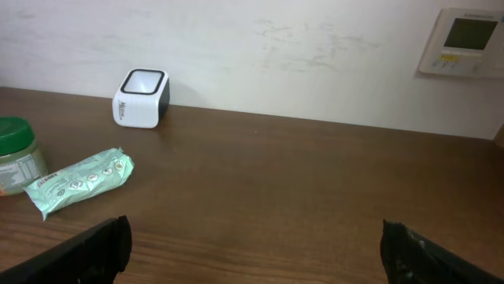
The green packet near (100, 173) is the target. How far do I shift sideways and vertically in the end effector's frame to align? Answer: 7.8 inches to the left / 4.1 inches down
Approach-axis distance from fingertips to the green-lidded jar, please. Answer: 8.0 inches
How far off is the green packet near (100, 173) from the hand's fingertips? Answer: 12.2 inches
